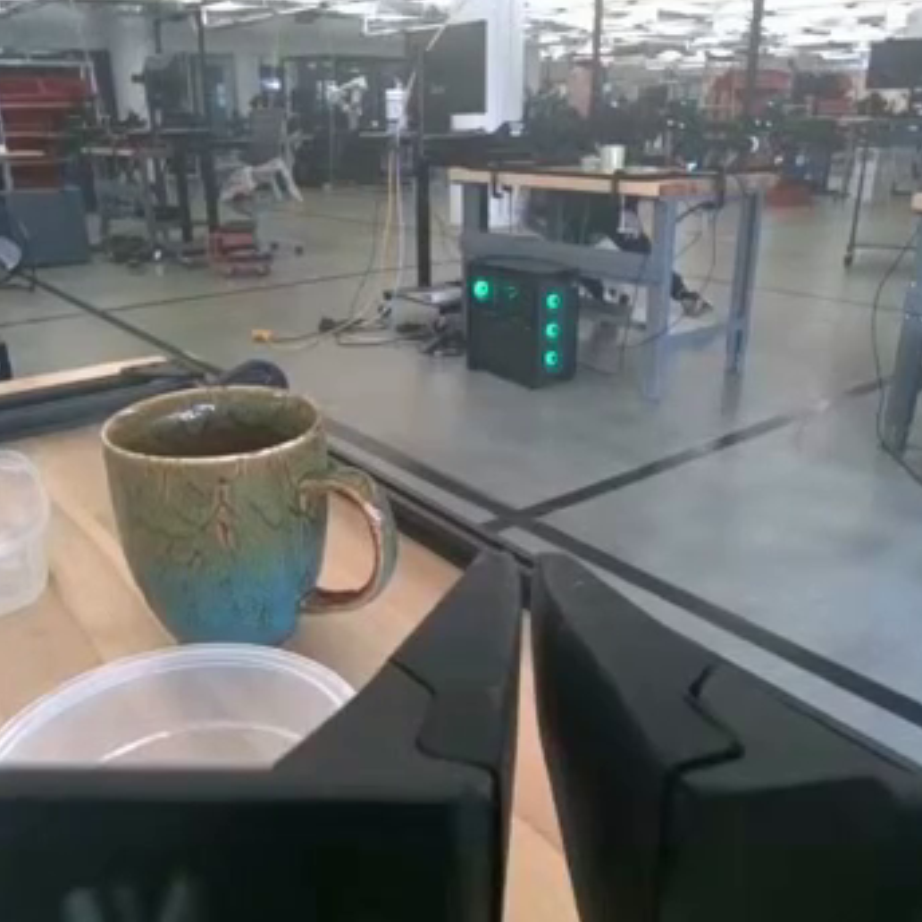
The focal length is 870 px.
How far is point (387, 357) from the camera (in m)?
4.216
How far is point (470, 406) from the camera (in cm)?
355.4
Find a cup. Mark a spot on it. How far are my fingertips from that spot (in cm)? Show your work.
Where the fingertips would meet: pixel (524, 614), depth ≈ 10.9 cm
Cup: pixel (221, 473), depth ≈ 36.1 cm
Forward = object depth - fingertip depth = 36.1 - 10.9 = 25.2 cm
Right of the fingertips ≈ -10.1 cm
Down from the fingertips ≈ -1.6 cm
Total distance = √(forward² + right² + down²) = √(25.2² + (-10.1)² + (-1.6)²) = 27.2 cm
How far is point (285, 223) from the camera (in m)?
5.233
